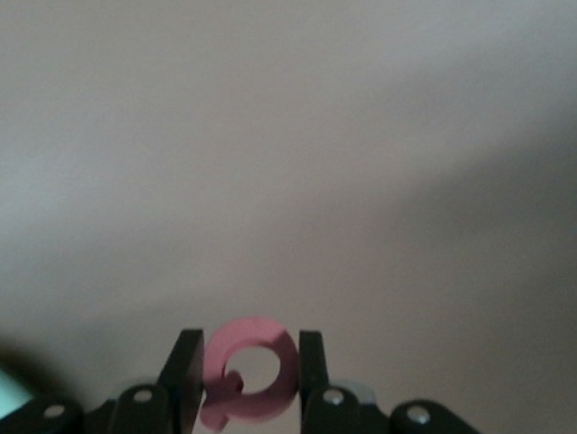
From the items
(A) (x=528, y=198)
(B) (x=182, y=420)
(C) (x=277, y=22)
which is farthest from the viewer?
(A) (x=528, y=198)

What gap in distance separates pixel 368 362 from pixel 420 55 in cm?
19.4

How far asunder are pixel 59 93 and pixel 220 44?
101mm

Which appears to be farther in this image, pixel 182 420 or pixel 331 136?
pixel 331 136

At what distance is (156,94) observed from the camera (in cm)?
28.6

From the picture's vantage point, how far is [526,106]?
29.2 centimetres

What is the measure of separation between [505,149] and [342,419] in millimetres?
237

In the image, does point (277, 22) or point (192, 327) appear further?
point (192, 327)

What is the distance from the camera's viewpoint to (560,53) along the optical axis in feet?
0.941

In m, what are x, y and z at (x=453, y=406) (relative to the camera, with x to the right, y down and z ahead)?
(0.107, 0.123, 0.324)

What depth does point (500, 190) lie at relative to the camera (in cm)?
30.1

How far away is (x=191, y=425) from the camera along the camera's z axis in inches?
5.55

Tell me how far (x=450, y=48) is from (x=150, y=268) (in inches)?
8.92

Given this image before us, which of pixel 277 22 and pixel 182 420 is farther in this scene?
pixel 277 22

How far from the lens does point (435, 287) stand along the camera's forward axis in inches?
12.23

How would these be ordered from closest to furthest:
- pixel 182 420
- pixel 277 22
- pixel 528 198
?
pixel 182 420, pixel 277 22, pixel 528 198

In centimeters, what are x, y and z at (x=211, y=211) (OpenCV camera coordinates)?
(-4.7, -0.3, 30.0)

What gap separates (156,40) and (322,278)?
176 millimetres

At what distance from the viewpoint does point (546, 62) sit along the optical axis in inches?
11.32

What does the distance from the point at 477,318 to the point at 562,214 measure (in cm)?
8.4

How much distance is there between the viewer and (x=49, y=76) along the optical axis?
28.3 cm

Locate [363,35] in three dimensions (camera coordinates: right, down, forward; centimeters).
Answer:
(4.4, -10.7, 28.3)

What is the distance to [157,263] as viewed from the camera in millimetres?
305
